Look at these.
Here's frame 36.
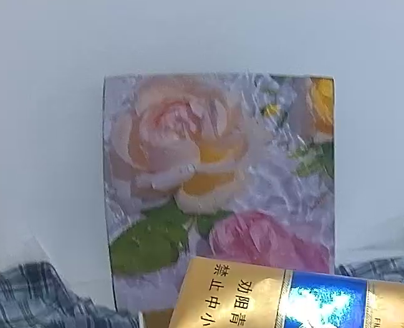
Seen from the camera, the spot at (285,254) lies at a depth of 47.8 cm.
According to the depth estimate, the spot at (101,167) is 51.8 cm from the camera.
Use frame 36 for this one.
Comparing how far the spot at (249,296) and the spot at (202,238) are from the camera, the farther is the spot at (202,238).
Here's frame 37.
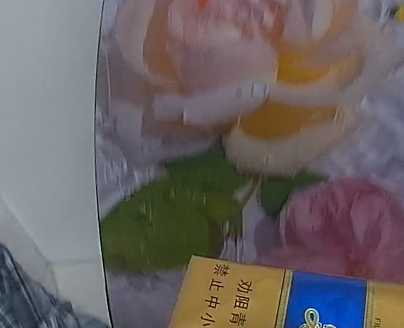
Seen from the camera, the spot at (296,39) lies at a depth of 24.4 cm.
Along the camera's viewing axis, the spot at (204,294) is 11.1 cm out.
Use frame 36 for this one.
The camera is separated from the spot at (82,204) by 52.6 cm.
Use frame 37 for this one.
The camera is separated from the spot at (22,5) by 27.4 cm.
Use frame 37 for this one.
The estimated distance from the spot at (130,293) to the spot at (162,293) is 2.4 cm.
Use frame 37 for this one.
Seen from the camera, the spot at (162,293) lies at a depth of 26.9 cm.
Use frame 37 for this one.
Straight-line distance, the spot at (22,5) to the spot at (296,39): 21.9 cm.
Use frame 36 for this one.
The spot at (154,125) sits 47.3 cm from the camera.
